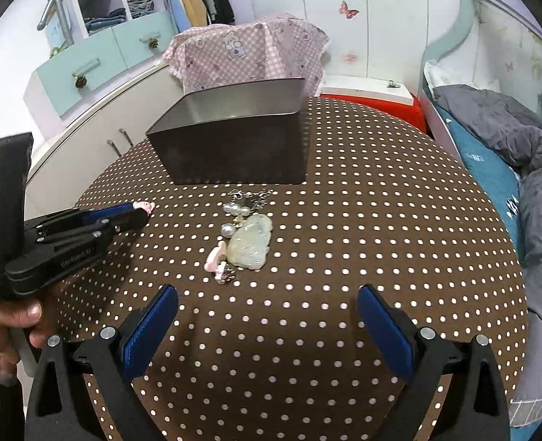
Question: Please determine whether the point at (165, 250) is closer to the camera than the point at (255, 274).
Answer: nope

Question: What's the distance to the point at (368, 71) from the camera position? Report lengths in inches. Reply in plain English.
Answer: The picture puts the point at (368, 71) at a depth of 45.3 inches.

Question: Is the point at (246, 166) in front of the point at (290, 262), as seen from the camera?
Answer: nope

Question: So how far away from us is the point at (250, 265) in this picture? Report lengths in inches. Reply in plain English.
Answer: The depth at the point at (250, 265) is 5.8 inches.

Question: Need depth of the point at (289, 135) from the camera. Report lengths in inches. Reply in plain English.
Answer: The range from the camera to the point at (289, 135) is 6.2 inches.

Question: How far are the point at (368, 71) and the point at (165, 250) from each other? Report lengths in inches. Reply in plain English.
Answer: The point at (165, 250) lies at a distance from the point at (368, 71) of about 62.4 inches.

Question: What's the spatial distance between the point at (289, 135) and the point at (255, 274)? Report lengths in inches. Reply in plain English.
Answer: As the crow flies, the point at (289, 135) to the point at (255, 274) is 4.0 inches.

